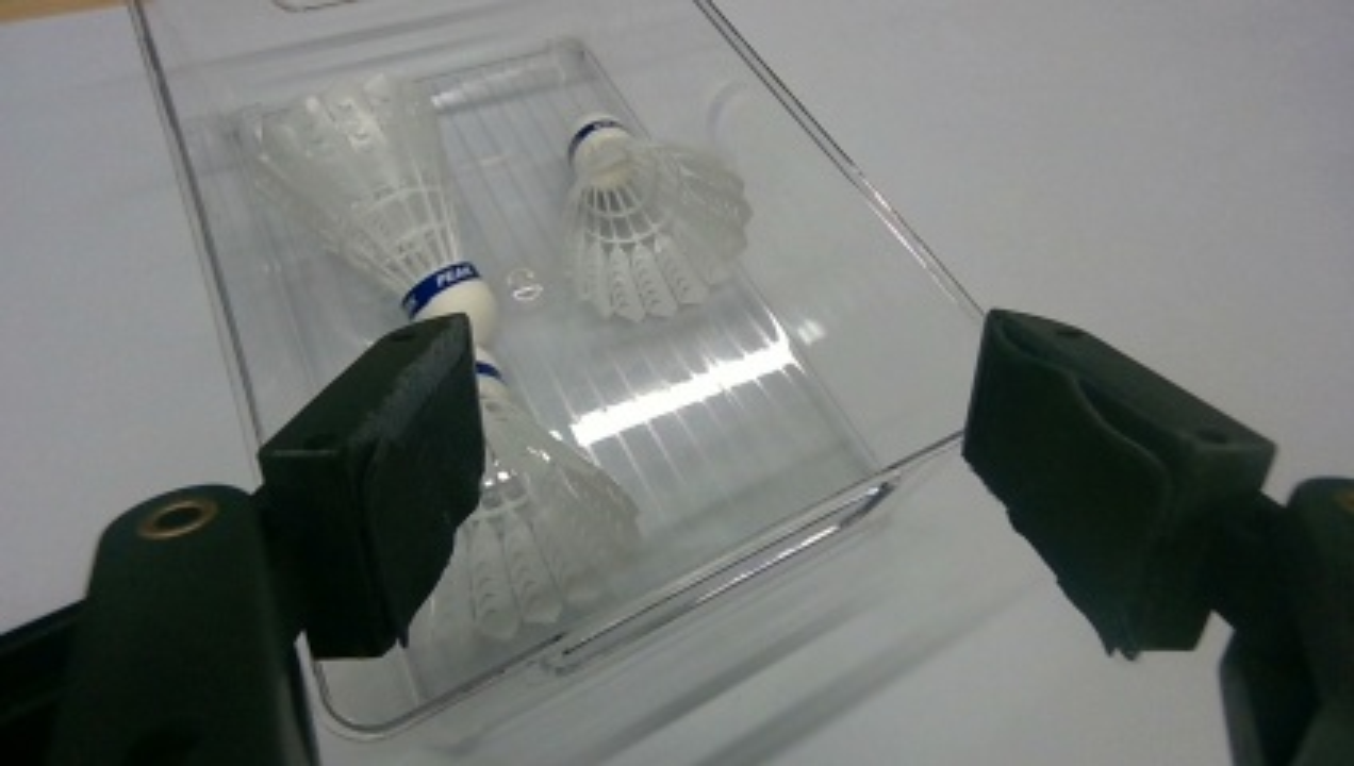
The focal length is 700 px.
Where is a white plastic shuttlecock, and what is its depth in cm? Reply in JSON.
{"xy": [659, 212], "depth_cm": 25.6}
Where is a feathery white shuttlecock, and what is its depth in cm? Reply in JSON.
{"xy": [349, 161], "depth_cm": 19.8}
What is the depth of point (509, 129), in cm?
28.8
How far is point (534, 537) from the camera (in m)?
0.194
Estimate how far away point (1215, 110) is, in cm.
36.1
